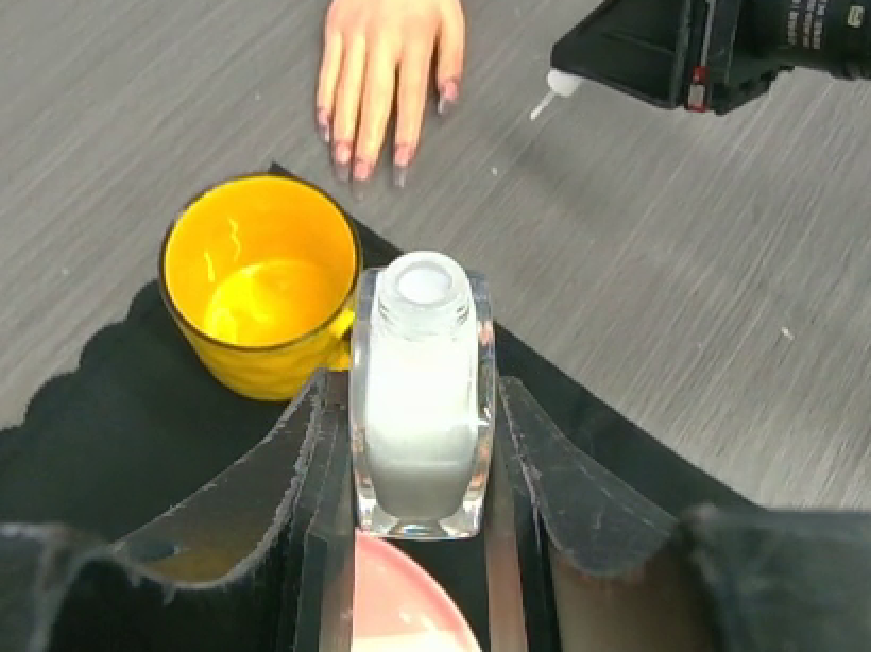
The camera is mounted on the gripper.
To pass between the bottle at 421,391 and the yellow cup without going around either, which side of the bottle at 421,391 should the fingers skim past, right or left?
left

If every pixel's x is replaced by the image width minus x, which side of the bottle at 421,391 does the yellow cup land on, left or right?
right

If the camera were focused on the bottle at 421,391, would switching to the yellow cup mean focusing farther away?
yes

